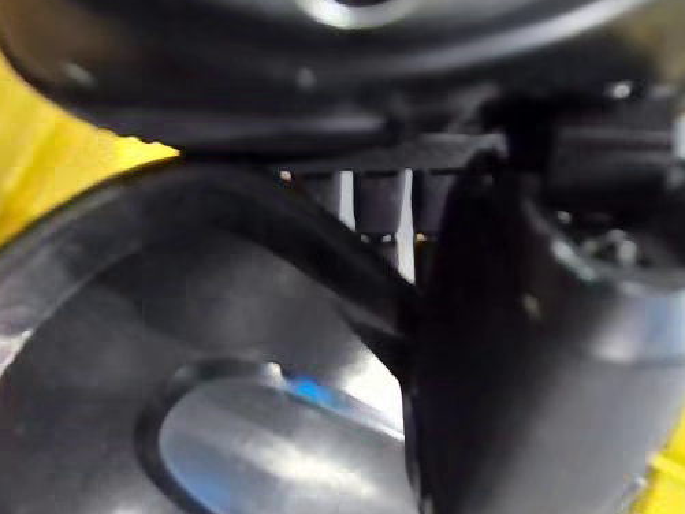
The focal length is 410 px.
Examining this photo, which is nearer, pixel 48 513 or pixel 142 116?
pixel 142 116

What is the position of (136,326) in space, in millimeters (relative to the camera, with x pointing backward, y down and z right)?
(-95, 16, -49)

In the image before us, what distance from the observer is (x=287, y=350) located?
0.331 ft

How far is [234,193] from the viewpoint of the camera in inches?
3.04

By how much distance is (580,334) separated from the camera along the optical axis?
4.4 centimetres

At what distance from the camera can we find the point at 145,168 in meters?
0.075

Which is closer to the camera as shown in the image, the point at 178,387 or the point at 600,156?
the point at 600,156

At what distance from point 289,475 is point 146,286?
2.53 inches

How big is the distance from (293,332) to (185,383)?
3.2cm

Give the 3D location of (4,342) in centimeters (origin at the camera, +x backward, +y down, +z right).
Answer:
(-8.6, 1.8, -7.2)

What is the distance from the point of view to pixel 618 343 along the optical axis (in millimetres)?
43

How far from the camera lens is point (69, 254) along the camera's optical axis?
8.0 centimetres

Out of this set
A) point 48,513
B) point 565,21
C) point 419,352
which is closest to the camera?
point 565,21

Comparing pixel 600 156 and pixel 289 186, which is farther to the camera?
pixel 289 186

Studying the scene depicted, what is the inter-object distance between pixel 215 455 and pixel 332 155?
0.294 ft

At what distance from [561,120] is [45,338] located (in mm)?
107

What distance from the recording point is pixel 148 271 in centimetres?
8.9

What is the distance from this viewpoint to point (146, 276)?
90mm

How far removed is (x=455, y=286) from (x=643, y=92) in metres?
0.033

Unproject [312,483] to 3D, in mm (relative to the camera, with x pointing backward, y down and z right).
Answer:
(-113, 62, -8)

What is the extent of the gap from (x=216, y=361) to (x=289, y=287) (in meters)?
0.029

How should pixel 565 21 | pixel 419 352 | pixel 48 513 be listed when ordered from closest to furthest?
pixel 565 21 < pixel 419 352 < pixel 48 513

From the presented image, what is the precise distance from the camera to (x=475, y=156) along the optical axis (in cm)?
6.0
